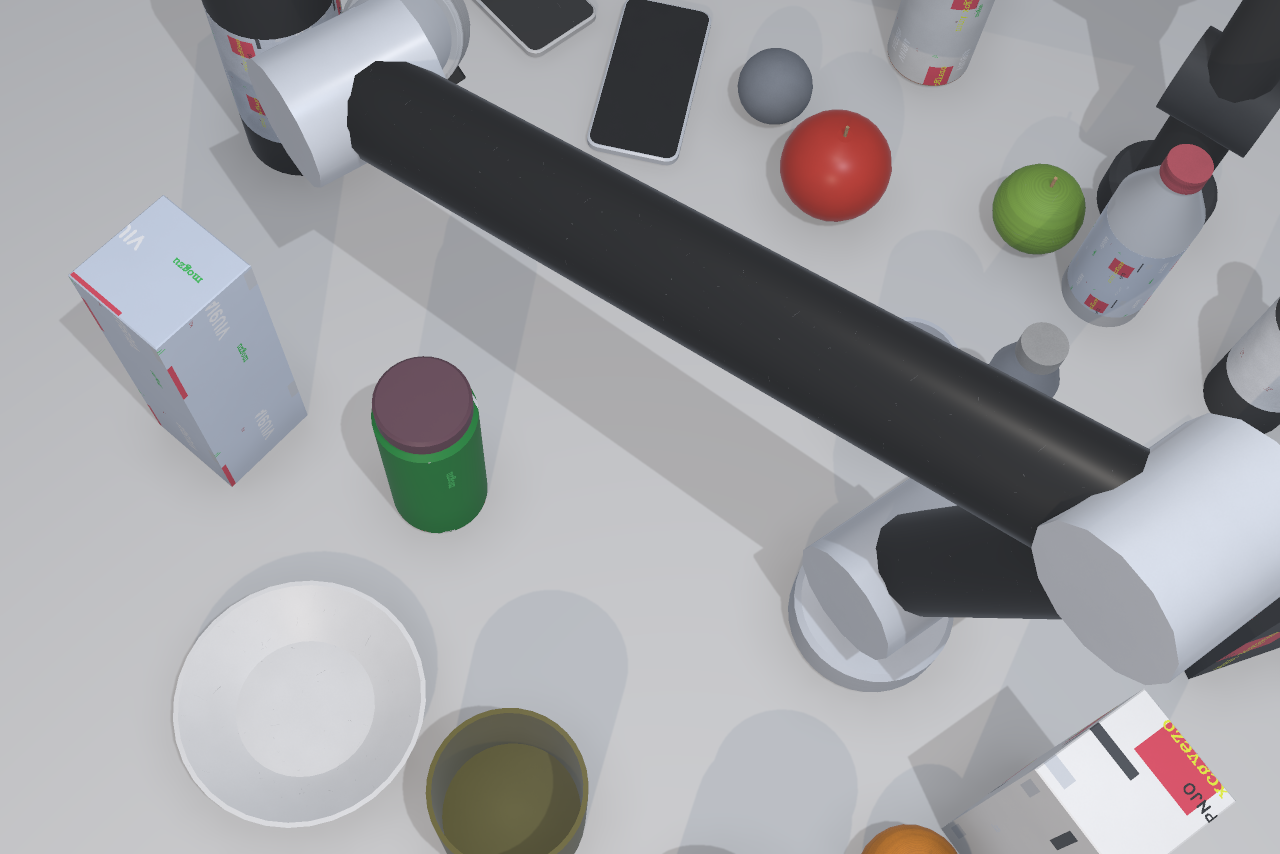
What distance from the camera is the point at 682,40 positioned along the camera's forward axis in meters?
1.134

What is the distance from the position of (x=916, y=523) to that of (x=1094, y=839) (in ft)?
0.602

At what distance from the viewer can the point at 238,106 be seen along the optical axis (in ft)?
3.377

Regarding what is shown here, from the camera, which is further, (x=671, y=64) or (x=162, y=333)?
(x=671, y=64)

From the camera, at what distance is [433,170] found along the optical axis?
750mm

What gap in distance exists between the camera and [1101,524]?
1.855 feet

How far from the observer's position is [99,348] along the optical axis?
39.71 inches

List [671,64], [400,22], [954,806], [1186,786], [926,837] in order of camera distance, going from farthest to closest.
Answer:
[671,64] → [954,806] → [926,837] → [400,22] → [1186,786]

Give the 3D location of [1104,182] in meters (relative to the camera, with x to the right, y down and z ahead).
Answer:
(0.349, -0.183, 1.084)

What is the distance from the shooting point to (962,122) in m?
1.126

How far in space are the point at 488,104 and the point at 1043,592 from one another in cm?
37.4

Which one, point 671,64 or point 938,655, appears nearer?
point 938,655

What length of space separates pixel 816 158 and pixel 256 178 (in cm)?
41.2

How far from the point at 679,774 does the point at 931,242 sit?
0.440 metres

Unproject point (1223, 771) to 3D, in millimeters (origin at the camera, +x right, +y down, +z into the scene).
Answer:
(375, 221, 928)

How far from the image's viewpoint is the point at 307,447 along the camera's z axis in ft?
3.236

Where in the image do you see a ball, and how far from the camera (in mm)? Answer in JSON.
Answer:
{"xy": [775, 86], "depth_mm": 1068}

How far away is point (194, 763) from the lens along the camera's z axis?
2.867 feet

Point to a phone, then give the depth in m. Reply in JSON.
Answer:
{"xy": [649, 82], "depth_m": 1.116}
